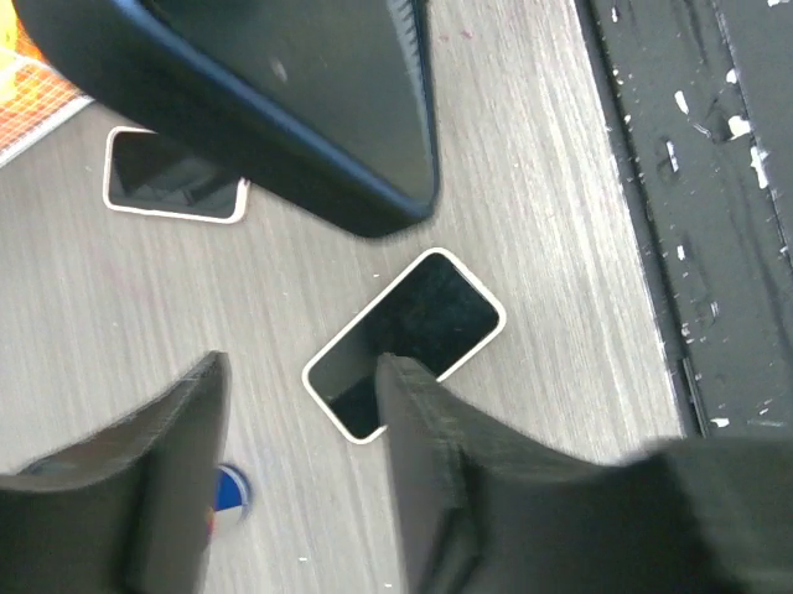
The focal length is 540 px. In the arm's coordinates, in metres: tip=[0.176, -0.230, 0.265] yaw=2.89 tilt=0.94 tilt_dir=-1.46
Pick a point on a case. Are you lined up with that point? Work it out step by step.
Case: at (293, 99)
Going straight down, the gripper lands at: (470, 320)
Error right in the picture: about 0.033 m (measured parallel to the ground, though from here the point appears left of the landing spot)
Error up in the picture: about 0.046 m
Picture right, in the arm's axes = (cos(yaw), sin(yaw)) = (cos(2.89), sin(2.89)) = (-0.969, 0.249)
Picture up, in the arm's axes = (-sin(yaw), cos(yaw)) = (-0.249, -0.969)
Move = error right * picture right + error up * picture up = 0.033 * (-0.969, 0.249) + 0.046 * (-0.249, -0.969) = (-0.043, -0.036) m
New position = tip + move = (0.176, -0.230) + (-0.043, -0.036) = (0.133, -0.266) m
Length of the move = sqrt((-0.043)^2 + (-0.036)^2) = 0.056 m
Lined up (within 0.02 m)? 0.056 >= 0.02, so no
